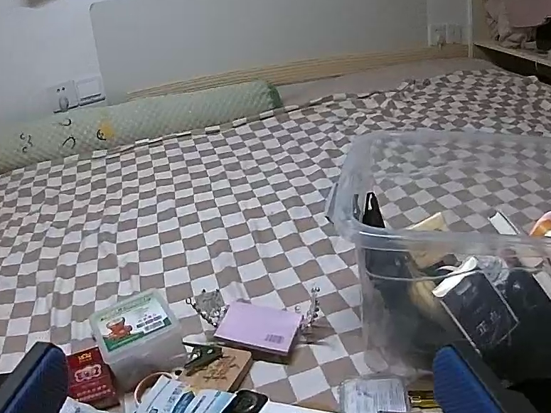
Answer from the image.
Along its longest axis, the notepad measures 0.092 meters.
The z-distance from the camera to the notepad is 0.517 meters.
